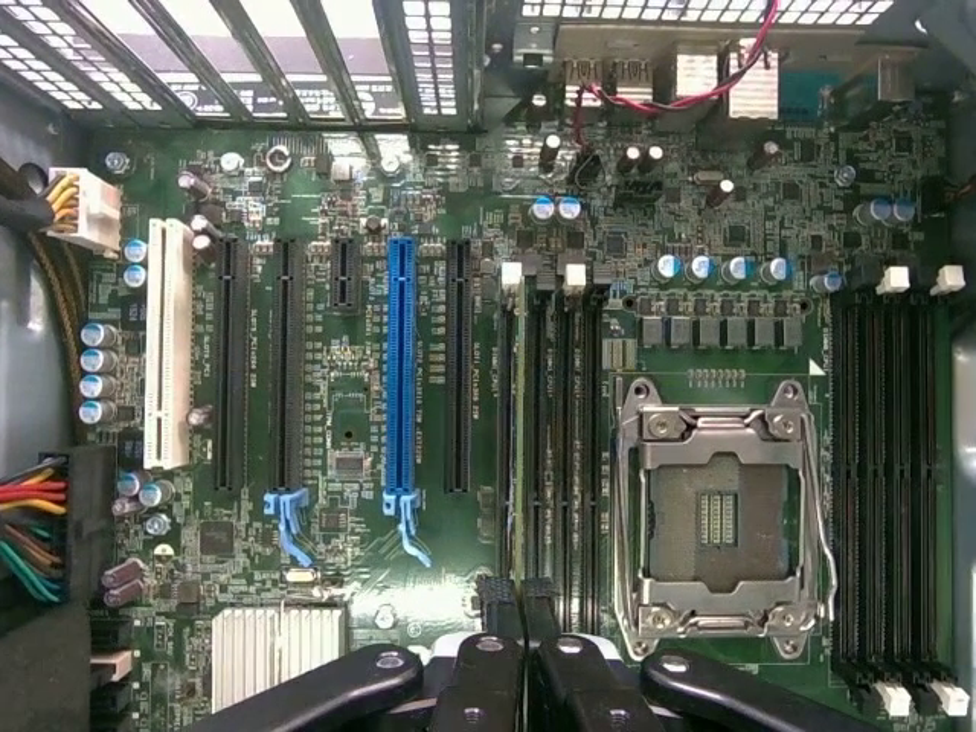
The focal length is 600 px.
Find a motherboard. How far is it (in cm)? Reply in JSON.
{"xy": [401, 377], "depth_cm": 21.7}
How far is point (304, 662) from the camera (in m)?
0.209
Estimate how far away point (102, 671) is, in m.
0.206
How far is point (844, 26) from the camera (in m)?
0.192
